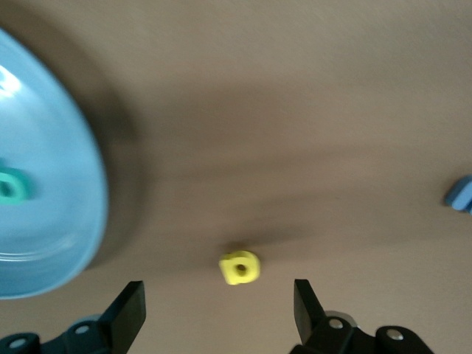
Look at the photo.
In the wrist camera view, aligning the jaws with the blue plate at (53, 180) takes a move of 4.4in to the left and 2.4in up.
The z-distance from the camera to the blue plate is 7.4in.
